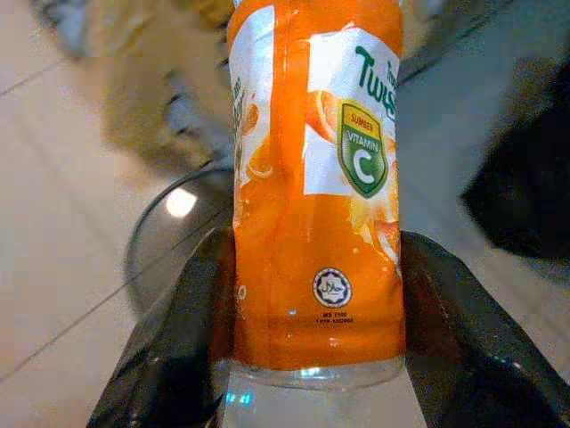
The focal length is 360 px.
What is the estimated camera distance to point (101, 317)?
2.242ft

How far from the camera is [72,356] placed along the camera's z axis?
658 mm

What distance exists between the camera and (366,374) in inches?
2.92

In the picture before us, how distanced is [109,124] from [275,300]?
0.477m

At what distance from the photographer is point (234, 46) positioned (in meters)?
0.096

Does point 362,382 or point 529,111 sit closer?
point 362,382

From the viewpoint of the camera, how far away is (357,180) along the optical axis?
8.0 cm

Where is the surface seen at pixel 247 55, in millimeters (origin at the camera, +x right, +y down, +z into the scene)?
(-10, -39, 90)

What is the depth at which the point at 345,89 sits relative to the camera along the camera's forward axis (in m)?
0.083

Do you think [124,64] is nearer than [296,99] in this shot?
No

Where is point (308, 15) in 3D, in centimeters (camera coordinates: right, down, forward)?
(0.6, -4.6, 8.5)

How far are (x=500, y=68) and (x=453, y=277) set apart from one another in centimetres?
102.1

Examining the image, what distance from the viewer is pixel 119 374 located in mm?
60

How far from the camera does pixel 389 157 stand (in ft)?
0.290

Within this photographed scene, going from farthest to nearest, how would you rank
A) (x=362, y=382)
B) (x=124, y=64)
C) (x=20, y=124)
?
1. (x=20, y=124)
2. (x=124, y=64)
3. (x=362, y=382)

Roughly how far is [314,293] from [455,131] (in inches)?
34.98

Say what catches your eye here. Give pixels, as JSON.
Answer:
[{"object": "clear plastic bottle", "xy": [312, 178]}]

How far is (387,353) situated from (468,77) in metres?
0.977
